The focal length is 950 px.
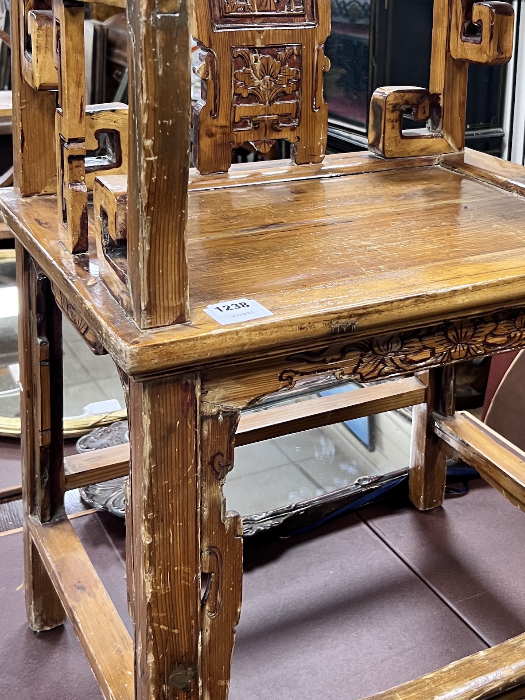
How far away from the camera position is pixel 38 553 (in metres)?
1.41

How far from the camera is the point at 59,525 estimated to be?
1.39m

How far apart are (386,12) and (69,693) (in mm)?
2422

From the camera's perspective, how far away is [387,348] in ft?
3.08

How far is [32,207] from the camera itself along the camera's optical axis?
1.18m

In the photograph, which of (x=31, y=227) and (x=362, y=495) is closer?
(x=31, y=227)

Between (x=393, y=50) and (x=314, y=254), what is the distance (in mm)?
2343

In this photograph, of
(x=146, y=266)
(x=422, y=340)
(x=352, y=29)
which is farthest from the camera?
(x=352, y=29)

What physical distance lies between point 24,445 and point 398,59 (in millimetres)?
2231

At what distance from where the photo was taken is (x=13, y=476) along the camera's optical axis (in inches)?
76.7

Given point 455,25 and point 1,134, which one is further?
point 1,134

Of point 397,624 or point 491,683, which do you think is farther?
point 397,624

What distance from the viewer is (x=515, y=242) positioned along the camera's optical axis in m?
1.04

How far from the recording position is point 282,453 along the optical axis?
2041mm

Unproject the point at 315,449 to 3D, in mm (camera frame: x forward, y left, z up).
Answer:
(2087, -116, -210)

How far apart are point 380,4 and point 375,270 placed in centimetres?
239

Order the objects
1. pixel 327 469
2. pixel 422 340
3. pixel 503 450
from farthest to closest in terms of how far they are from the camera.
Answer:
pixel 327 469 > pixel 503 450 > pixel 422 340

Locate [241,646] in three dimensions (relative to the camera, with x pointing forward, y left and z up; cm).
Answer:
(146, 3, -43)

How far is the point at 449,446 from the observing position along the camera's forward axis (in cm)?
167

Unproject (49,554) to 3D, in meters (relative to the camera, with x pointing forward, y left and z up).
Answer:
(1.33, 0.28, -0.27)

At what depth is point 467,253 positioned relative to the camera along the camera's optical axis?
100 centimetres

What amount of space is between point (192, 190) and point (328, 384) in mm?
1053

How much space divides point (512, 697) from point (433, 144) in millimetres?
764
